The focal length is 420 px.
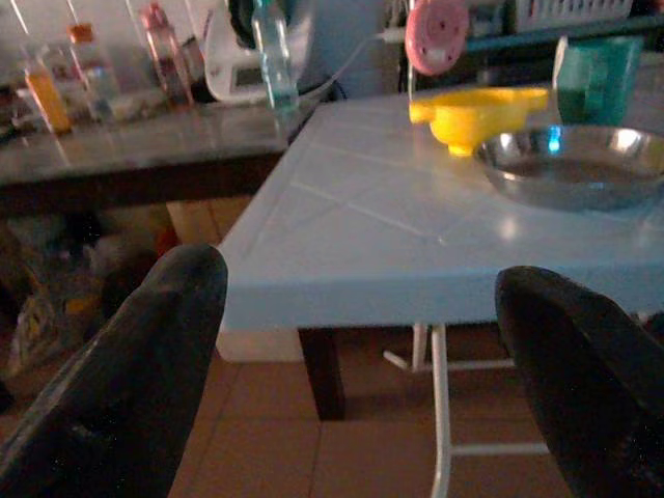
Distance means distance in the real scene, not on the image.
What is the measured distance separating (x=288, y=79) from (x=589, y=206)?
70.3 cm

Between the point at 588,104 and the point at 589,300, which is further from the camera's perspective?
the point at 588,104

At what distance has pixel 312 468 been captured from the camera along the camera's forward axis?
909 mm

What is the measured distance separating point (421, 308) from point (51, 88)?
1.15 meters

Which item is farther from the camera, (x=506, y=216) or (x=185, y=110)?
(x=185, y=110)

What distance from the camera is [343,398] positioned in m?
1.03

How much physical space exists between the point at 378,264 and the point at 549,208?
0.14 metres

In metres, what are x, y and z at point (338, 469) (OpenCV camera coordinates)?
(0.006, 0.476, 0.900)

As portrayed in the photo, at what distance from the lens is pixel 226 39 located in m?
1.06

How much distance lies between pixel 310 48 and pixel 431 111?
66.5 cm

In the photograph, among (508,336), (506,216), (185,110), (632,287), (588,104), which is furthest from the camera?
(185,110)

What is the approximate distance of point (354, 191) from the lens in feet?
1.26

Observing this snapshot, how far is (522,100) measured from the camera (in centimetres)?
41.9

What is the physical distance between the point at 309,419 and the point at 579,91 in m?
0.88

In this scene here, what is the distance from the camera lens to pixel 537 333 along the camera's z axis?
83 mm

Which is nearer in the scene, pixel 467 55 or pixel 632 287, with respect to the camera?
pixel 632 287

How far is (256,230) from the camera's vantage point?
339 mm

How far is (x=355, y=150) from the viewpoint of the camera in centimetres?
51.0

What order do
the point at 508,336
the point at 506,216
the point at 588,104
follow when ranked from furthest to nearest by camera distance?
the point at 588,104, the point at 506,216, the point at 508,336

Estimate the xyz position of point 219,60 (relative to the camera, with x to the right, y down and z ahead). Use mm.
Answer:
(-289, -461, 1048)

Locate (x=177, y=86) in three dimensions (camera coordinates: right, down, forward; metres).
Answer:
(-0.438, -0.443, 1.170)

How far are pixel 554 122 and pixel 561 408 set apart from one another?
1.620 feet

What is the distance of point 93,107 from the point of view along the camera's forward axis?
1.17 meters
